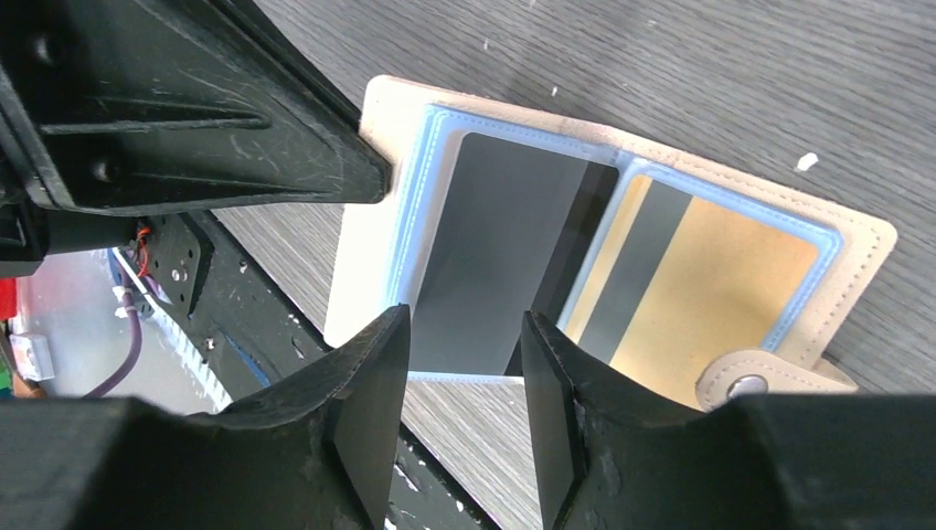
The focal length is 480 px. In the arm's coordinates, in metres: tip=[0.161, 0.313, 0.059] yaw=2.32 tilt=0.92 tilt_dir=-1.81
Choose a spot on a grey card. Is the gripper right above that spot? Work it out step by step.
Grey card: at (496, 244)
Going straight down, the gripper lands at: (475, 315)
Error right in the picture ≈ 0.007 m
Error up in the picture ≈ 0.024 m
Picture right, in the arm's axes = (cos(yaw), sin(yaw)) = (cos(2.32), sin(2.32)) = (-0.681, 0.732)
Picture up, in the arm's axes = (-sin(yaw), cos(yaw)) = (-0.732, -0.681)
Move = error right * picture right + error up * picture up = 0.007 * (-0.681, 0.732) + 0.024 * (-0.732, -0.681) = (-0.022, -0.011) m
Target = tip + move = (0.161, 0.313) + (-0.022, -0.011) = (0.139, 0.302) m
Distance to move = sqrt((-0.022)^2 + (-0.011)^2) = 0.025 m
Lined up (within 0.02 m)? 0.025 >= 0.02, so no
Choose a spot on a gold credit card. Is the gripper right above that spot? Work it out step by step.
Gold credit card: at (716, 282)
Going straight down, the gripper lands at: (475, 315)
Error right in the picture ≈ 0.065 m
Error up in the picture ≈ 0.014 m
Picture right, in the arm's axes = (cos(yaw), sin(yaw)) = (cos(2.32), sin(2.32)) = (-0.681, 0.732)
Picture up, in the arm's axes = (-sin(yaw), cos(yaw)) = (-0.732, -0.681)
Move = error right * picture right + error up * picture up = 0.065 * (-0.681, 0.732) + 0.014 * (-0.732, -0.681) = (-0.055, 0.038) m
Target = tip + move = (0.161, 0.313) + (-0.055, 0.038) = (0.106, 0.351) m
Distance to move = sqrt((-0.055)^2 + 0.038^2) = 0.067 m
Lined up (within 0.02 m)? 0.067 >= 0.02, so no
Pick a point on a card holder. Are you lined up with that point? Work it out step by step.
Card holder: at (380, 145)
Going straight down, the gripper lands at: (475, 315)
Error right in the picture ≈ -0.013 m
Error up in the picture ≈ 0.053 m
Picture right, in the arm's axes = (cos(yaw), sin(yaw)) = (cos(2.32), sin(2.32)) = (-0.681, 0.732)
Picture up, in the arm's axes = (-sin(yaw), cos(yaw)) = (-0.732, -0.681)
Move = error right * picture right + error up * picture up = -0.013 * (-0.681, 0.732) + 0.053 * (-0.732, -0.681) = (-0.030, -0.046) m
Target = tip + move = (0.161, 0.313) + (-0.030, -0.046) = (0.131, 0.267) m
Distance to move = sqrt((-0.030)^2 + (-0.046)^2) = 0.055 m
Lined up (within 0.02 m)? 0.055 >= 0.02, so no
